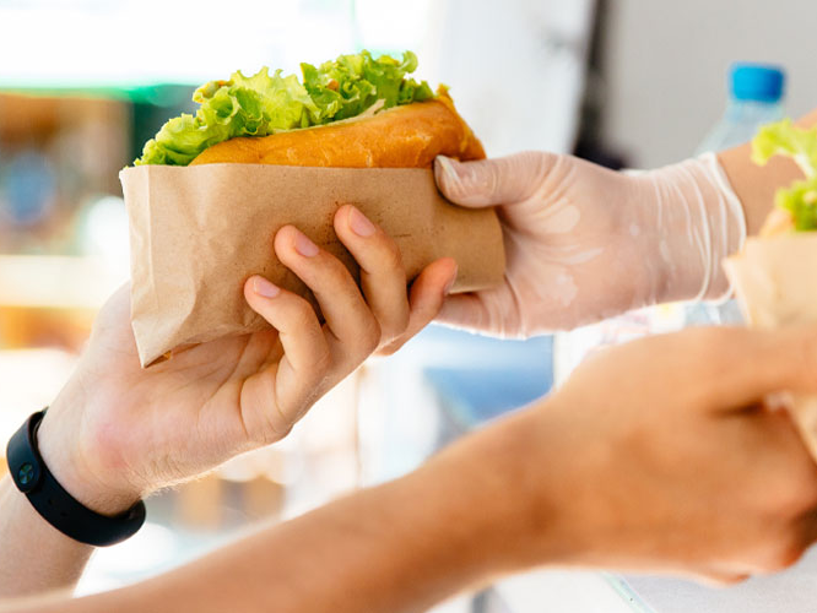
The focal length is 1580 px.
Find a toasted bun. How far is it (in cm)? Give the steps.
Location: (362, 142)
Edge pixels: (189, 164), (471, 130)
Size in the image = sqrt((471 - 189)^2 + (164 - 130)^2) = 284 px
Actual size: about 12.2 cm
Distance from the camera = focal length * actual size / size in the image = 1580 * 12.2 / 284 = 67.9 cm
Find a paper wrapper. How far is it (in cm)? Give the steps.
Location: (243, 226)
Edge pixels: (133, 256), (494, 213)
Size in the image = sqrt((494 - 133)^2 + (256 - 213)^2) = 364 px
Actual size: about 14.9 cm
Distance from the camera = focal length * actual size / size in the image = 1580 * 14.9 / 364 = 64.7 cm
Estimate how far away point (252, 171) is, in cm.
64.4
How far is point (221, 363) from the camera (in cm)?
71.1
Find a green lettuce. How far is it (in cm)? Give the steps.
Location: (287, 104)
Edge pixels: (141, 150), (414, 70)
Size in the image = sqrt((414 - 141)^2 + (150 - 70)^2) = 284 px
Actual size: about 12.0 cm
Distance from the camera = focal length * actual size / size in the image = 1580 * 12.0 / 284 = 66.8 cm
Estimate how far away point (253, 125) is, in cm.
66.0
